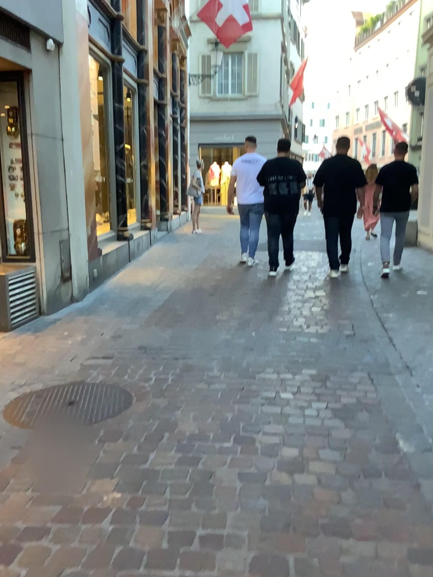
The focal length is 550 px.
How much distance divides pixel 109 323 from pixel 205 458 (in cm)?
258

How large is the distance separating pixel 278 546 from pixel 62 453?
117 cm

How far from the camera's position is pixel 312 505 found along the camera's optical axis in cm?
211

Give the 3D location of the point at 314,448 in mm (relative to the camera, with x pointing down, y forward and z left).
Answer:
(741, 2556, -455)

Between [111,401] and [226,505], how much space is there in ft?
4.14

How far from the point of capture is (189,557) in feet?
5.94

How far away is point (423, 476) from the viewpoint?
2.33 m

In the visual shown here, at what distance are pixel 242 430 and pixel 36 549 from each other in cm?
116

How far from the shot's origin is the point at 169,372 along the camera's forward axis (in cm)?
362

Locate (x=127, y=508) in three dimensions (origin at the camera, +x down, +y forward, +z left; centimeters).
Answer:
(84, 210, 34)

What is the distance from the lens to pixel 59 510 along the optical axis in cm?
210

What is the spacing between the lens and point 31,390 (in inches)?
133

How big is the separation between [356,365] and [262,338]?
84 centimetres

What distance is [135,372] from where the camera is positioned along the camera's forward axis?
11.9 feet

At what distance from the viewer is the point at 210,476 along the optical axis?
231 centimetres

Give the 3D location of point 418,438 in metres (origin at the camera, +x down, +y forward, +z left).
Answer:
(0.72, 2.67, -0.98)

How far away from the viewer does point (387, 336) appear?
4.37 metres
